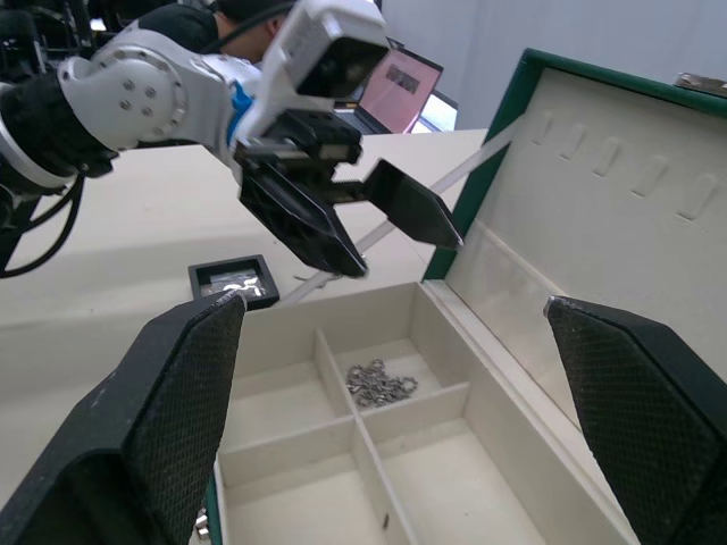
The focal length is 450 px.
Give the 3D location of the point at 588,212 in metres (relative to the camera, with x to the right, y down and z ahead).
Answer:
(0.122, -0.033, 0.239)

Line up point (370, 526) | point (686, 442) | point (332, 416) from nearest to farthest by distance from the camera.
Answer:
point (686, 442), point (370, 526), point (332, 416)

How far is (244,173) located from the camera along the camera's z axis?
0.683 feet

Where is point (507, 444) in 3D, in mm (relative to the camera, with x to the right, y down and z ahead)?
(82, 98, 253)

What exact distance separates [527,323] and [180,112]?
0.244 m

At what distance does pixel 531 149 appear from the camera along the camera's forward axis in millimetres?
274

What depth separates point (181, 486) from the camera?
0.223 ft

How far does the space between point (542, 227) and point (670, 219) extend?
0.071 metres

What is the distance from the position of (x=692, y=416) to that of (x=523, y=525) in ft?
0.698

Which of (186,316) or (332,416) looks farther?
(332,416)

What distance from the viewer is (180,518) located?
0.068m

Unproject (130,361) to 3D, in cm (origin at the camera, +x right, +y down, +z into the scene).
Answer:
(-3.5, 1.3, 6.7)

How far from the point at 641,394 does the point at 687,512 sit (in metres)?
0.017

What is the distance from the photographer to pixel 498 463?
10.28 inches

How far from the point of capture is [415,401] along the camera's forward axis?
0.265 meters

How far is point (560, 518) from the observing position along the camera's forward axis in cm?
21.9

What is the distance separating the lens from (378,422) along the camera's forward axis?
0.262 meters

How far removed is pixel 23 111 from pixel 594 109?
0.322 m

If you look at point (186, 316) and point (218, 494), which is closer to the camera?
point (186, 316)

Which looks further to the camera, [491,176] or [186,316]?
[491,176]

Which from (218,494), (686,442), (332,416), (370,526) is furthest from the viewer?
(332,416)

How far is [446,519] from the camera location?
0.236 meters

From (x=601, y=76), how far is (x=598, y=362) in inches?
8.29
